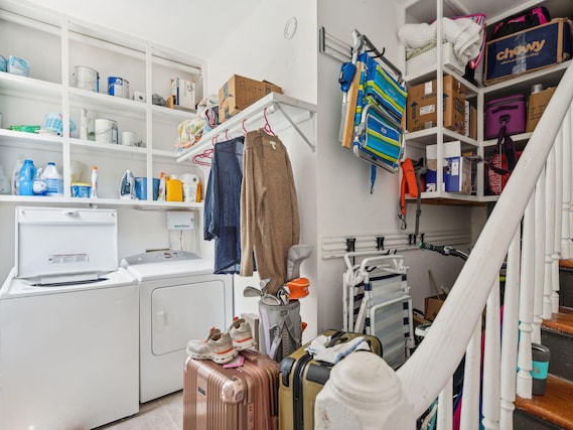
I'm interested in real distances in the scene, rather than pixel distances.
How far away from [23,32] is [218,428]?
130 inches

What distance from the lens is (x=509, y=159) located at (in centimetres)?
230

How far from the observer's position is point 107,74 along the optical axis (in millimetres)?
2880

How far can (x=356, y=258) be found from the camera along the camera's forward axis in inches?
81.2

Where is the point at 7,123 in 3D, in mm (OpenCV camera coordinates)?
(-2236, -735, 2453)

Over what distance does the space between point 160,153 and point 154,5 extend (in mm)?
1179

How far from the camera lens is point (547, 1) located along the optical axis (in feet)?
7.24

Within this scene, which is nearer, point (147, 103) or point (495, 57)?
point (495, 57)

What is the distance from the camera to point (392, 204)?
2371 millimetres

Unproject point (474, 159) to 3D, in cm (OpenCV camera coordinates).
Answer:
(153, -45, 241)

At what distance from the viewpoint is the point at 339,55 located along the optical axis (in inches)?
77.9

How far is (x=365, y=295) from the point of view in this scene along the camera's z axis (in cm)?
177

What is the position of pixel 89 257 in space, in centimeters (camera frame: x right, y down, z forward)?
(-156, 33, 240)

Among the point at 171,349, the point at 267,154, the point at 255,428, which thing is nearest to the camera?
the point at 255,428

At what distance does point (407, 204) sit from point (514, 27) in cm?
157

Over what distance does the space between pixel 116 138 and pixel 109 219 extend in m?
0.76

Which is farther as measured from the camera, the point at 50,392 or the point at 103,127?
the point at 103,127

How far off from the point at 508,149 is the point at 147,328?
3.03 meters

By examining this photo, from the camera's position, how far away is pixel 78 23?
2.50 metres

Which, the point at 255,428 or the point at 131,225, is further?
the point at 131,225

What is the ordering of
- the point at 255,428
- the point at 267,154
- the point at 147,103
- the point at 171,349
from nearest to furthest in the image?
the point at 255,428, the point at 267,154, the point at 171,349, the point at 147,103

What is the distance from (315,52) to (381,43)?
0.74m

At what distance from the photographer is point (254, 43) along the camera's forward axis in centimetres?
244
